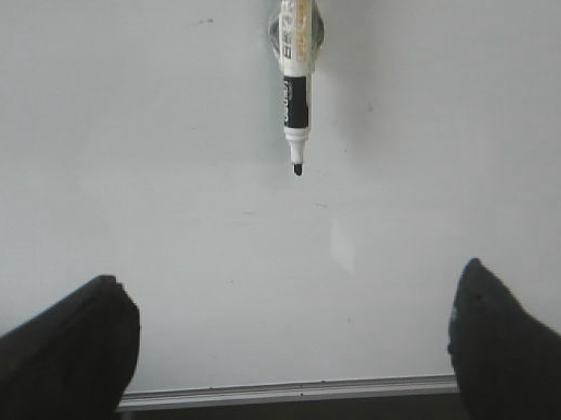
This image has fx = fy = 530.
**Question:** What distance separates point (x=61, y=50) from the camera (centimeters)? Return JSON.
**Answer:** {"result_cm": 29.6}

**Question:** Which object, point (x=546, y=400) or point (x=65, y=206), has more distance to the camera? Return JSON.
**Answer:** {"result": "point (x=65, y=206)"}

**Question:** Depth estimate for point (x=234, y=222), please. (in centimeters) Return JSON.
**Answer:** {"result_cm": 34.8}

